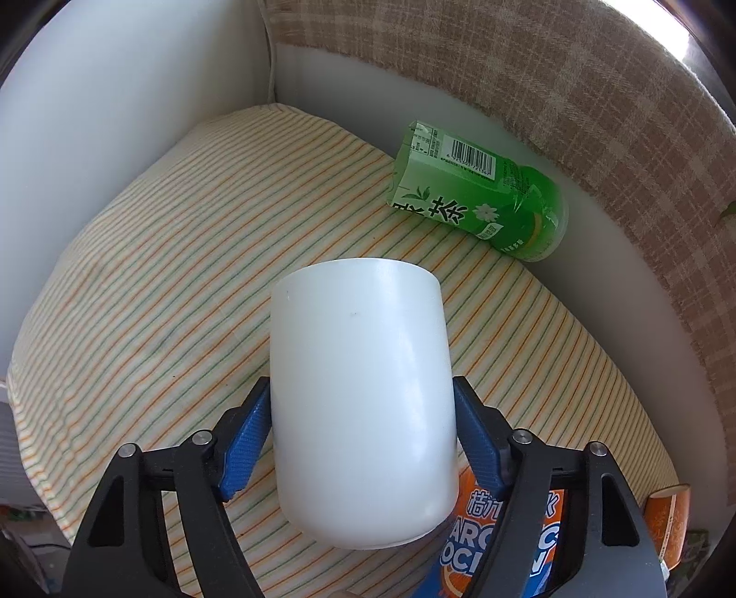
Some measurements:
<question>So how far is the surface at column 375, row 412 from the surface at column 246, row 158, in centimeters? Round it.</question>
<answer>22 centimetres</answer>
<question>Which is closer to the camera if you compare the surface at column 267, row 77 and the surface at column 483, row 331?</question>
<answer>the surface at column 483, row 331</answer>
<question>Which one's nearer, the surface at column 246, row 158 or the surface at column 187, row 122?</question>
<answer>the surface at column 246, row 158</answer>
